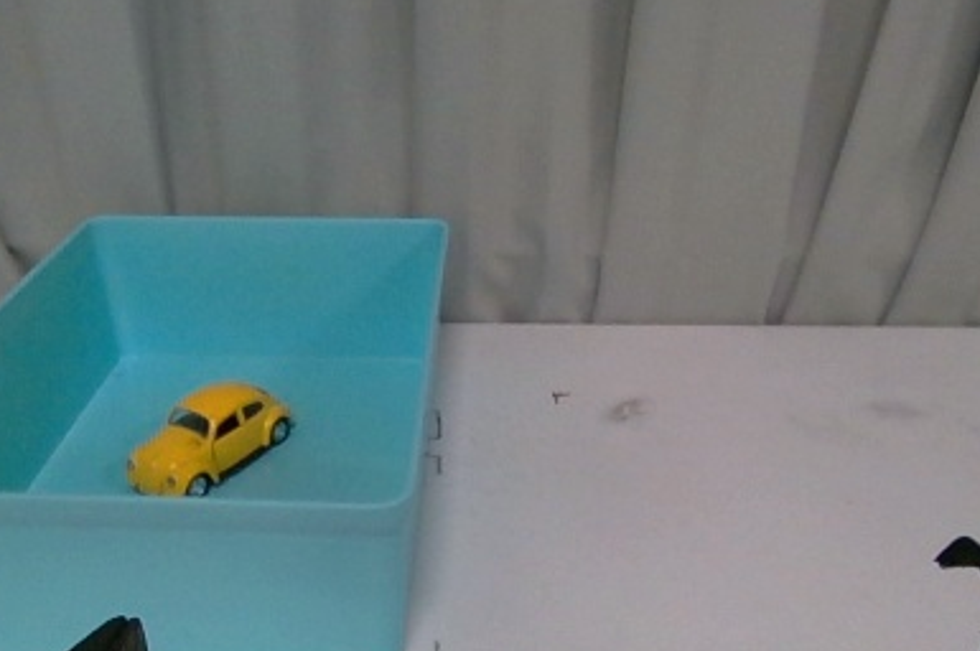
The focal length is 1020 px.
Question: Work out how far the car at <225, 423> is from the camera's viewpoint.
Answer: Depth: 0.540 metres.

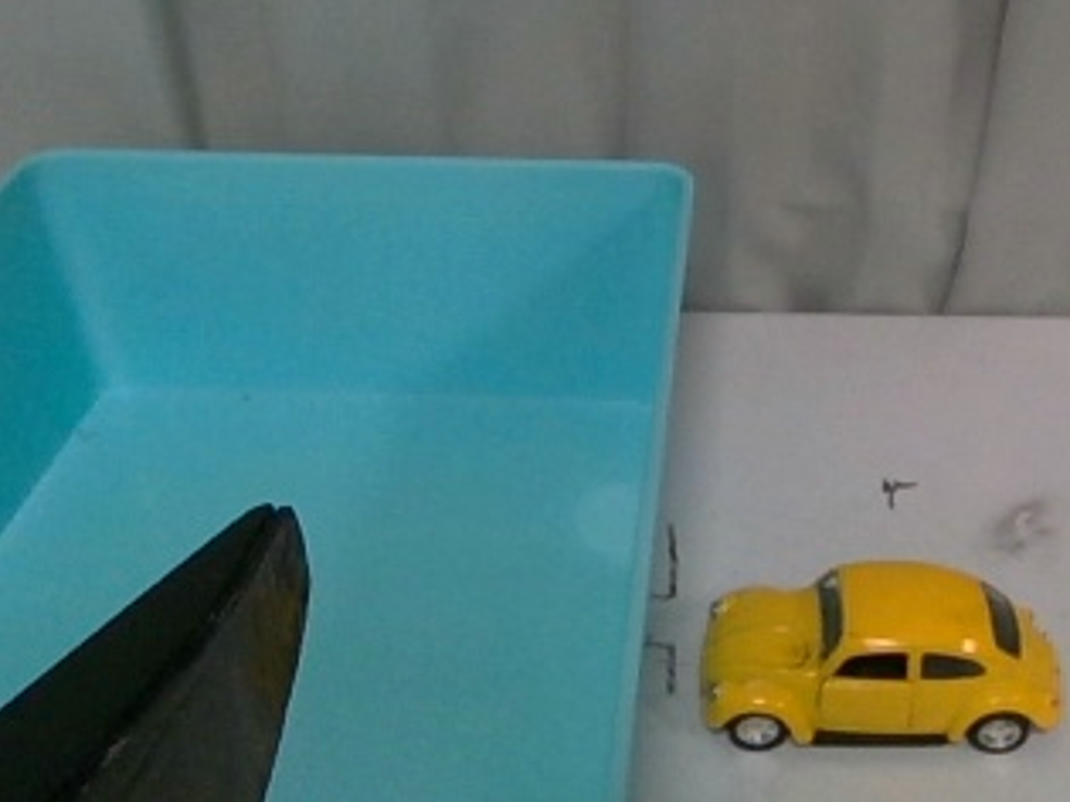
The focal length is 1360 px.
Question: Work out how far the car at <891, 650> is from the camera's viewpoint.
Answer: Depth: 0.373 metres.

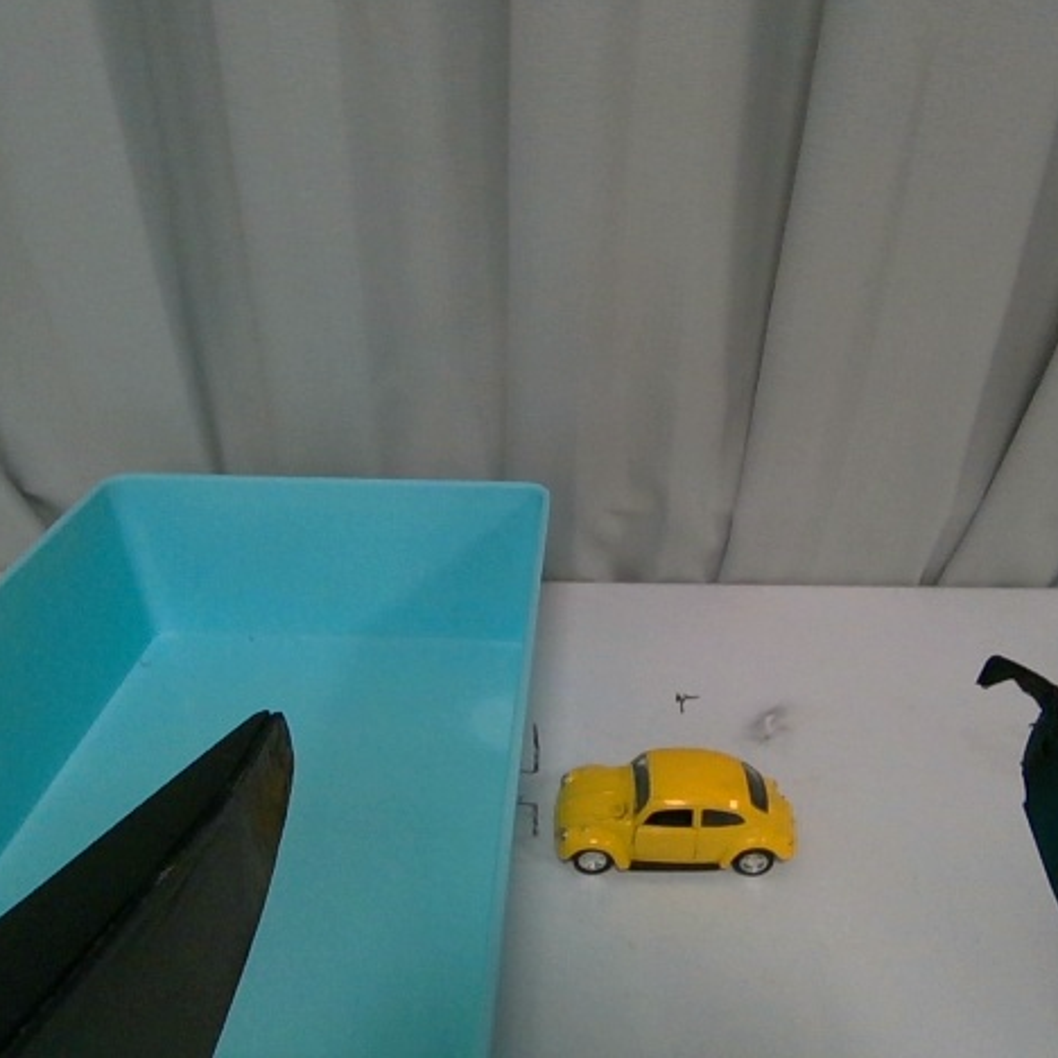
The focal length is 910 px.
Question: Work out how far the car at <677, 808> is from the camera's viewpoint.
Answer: Depth: 0.373 metres.

